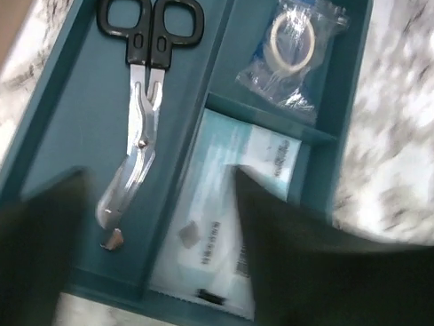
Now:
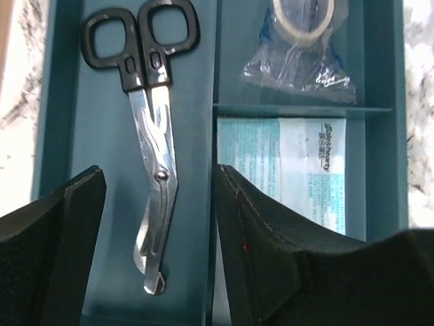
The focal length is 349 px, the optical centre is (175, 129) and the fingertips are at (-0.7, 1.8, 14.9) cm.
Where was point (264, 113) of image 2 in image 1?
[242, 116]
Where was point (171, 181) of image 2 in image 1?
[149, 150]
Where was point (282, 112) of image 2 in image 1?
[257, 119]
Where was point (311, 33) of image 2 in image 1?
[293, 66]
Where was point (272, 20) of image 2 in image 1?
[266, 46]
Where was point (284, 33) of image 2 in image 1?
[272, 59]
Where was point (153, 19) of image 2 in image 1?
[166, 11]
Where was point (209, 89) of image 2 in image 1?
[200, 83]
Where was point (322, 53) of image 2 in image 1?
[299, 82]
